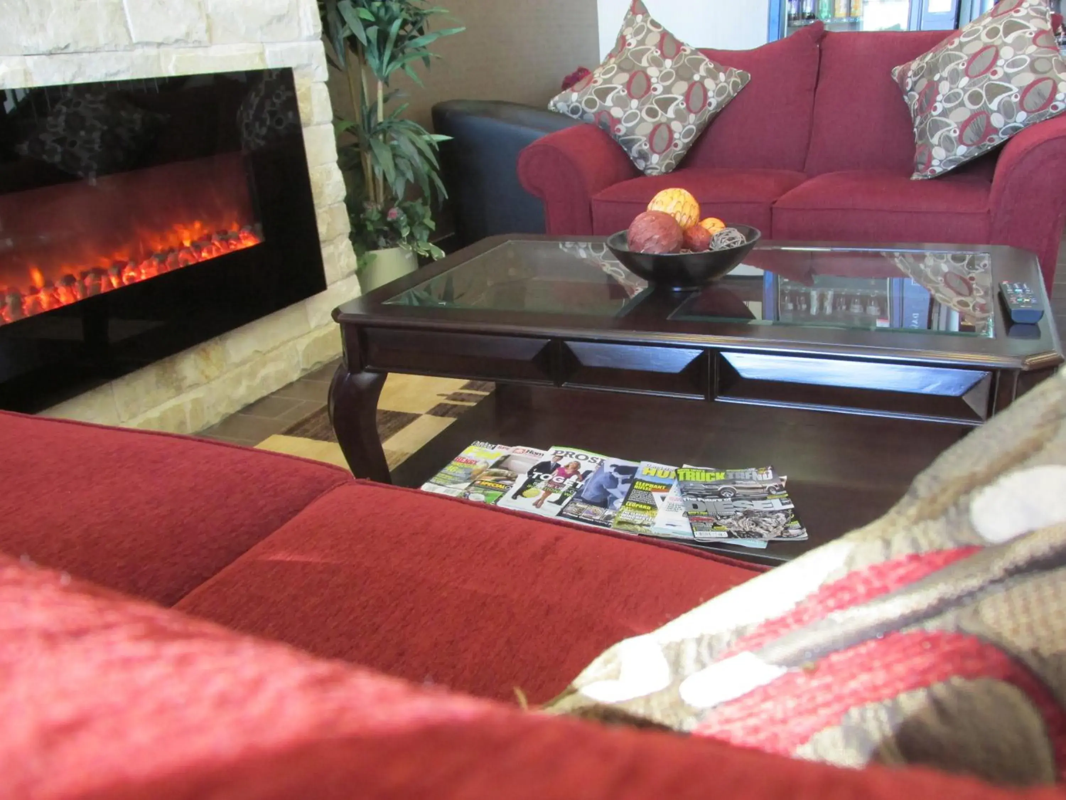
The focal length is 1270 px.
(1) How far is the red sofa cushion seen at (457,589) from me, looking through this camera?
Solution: The red sofa cushion seen at (457,589) sits about 148.0 centimeters away.
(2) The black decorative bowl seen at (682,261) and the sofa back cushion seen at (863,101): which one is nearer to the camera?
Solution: The black decorative bowl, it seems.
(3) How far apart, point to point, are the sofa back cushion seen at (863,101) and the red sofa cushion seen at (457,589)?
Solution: Around 252.5 centimeters.
